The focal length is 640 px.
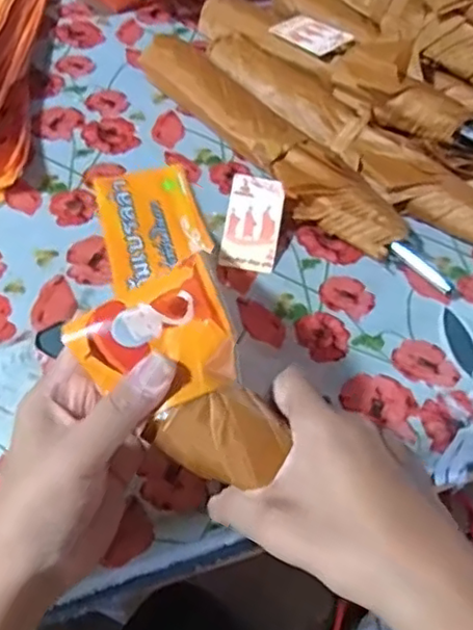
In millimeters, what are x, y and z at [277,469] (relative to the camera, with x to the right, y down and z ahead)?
(18, 70, 293)

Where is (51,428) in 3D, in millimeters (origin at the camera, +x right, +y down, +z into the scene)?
(-86, 53, 300)

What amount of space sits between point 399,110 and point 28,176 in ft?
0.986

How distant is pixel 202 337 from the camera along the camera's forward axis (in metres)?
0.299

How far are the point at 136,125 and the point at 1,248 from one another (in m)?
0.184

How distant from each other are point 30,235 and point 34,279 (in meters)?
0.044

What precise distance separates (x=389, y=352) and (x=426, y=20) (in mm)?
283

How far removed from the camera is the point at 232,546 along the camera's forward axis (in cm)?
40.3

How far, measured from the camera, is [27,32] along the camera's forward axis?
2.048 ft

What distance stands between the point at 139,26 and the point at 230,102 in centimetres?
21.6

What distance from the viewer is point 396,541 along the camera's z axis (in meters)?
0.257

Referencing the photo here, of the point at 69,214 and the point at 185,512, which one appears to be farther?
the point at 69,214

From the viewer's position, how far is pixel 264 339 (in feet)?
1.420

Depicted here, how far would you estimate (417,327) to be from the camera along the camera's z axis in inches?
17.77

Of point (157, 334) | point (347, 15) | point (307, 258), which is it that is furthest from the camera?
point (347, 15)

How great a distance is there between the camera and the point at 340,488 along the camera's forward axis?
0.273 m

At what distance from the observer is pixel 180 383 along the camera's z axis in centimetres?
29.0

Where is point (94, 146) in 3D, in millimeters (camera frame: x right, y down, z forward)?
(-122, -145, 549)

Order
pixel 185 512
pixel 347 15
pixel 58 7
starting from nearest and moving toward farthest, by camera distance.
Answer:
pixel 185 512, pixel 347 15, pixel 58 7

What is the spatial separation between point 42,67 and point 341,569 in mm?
547

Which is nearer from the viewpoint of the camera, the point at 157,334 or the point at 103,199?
the point at 157,334

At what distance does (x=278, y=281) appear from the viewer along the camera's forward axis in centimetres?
46.9
